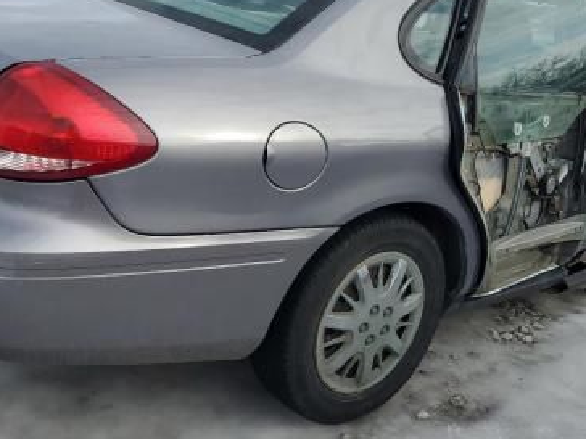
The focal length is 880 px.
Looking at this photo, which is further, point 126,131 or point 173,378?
point 173,378

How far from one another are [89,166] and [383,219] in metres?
0.92

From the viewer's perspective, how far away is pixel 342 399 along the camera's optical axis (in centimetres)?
271

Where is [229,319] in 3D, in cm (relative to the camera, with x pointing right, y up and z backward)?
(-17, -26, -233)

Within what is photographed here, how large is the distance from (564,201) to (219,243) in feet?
5.21

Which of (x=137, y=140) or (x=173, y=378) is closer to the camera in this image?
(x=137, y=140)

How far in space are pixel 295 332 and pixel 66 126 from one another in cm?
89

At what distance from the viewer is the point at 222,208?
219cm

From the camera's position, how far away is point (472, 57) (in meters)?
2.74

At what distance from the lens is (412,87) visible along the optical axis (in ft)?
8.42

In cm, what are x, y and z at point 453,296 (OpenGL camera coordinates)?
(54, -26, -297)

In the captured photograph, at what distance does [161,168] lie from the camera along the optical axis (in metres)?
2.08

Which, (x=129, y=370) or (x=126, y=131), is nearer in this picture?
(x=126, y=131)

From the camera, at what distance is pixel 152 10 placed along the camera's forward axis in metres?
2.66

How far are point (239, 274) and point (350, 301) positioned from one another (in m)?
0.45

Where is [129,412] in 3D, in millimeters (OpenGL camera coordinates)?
(-501, -592, -2705)

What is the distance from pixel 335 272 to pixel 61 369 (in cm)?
104

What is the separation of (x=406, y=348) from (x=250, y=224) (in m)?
0.84

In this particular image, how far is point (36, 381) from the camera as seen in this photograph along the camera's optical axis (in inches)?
110

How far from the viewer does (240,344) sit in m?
2.41

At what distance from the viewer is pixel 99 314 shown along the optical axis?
212 cm
